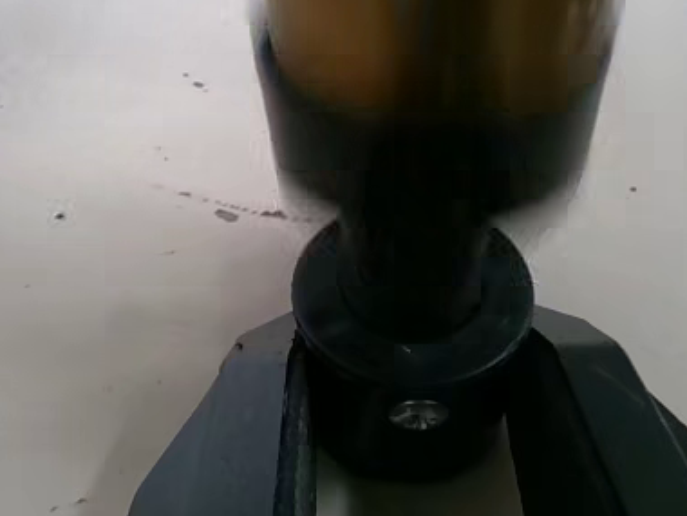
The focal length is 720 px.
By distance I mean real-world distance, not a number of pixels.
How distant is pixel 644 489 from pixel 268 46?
0.051m

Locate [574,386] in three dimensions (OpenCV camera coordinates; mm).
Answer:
(23, 13, 72)

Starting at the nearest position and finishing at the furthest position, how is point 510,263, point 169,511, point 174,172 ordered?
point 169,511 → point 510,263 → point 174,172

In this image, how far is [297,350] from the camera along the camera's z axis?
3.23 inches

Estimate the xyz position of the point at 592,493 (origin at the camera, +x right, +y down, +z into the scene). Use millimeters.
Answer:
(23, 21, 65)

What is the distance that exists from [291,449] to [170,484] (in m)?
0.011

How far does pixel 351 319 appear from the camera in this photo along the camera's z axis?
0.079m

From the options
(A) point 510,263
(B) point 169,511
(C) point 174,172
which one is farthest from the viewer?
(C) point 174,172

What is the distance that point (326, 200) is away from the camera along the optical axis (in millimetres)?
65

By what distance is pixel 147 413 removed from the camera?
0.320ft

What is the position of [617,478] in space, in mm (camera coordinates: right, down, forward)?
(24, 20, 63)

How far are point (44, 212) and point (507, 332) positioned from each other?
0.084m

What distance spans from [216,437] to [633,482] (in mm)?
38

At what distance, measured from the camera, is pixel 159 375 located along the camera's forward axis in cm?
10.2

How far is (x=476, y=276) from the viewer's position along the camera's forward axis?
7.5 centimetres

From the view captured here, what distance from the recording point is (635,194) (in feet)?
0.428

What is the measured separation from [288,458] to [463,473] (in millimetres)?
34

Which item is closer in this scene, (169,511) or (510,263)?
(169,511)

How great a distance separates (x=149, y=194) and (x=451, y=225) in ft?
0.247

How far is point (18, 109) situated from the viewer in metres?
0.140

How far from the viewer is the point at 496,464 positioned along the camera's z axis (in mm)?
93

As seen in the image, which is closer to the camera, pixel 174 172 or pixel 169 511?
pixel 169 511
